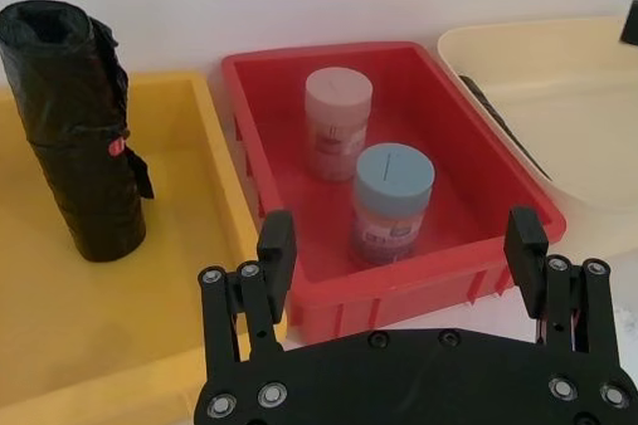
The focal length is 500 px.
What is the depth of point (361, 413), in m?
0.096
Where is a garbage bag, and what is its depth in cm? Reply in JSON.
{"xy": [67, 79], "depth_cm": 23.6}
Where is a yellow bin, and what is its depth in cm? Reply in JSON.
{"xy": [95, 364], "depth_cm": 27.9}
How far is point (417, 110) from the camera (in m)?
0.466
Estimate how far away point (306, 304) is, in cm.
25.2
